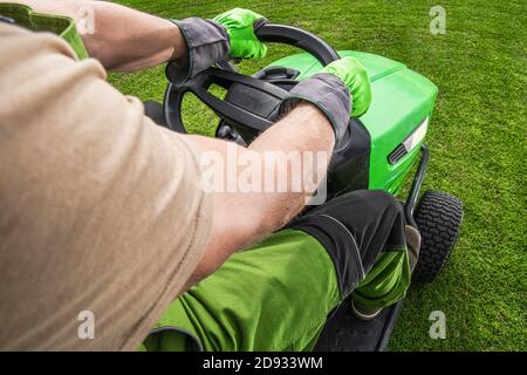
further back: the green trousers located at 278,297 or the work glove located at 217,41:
The work glove
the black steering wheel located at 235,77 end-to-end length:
0.38 metres
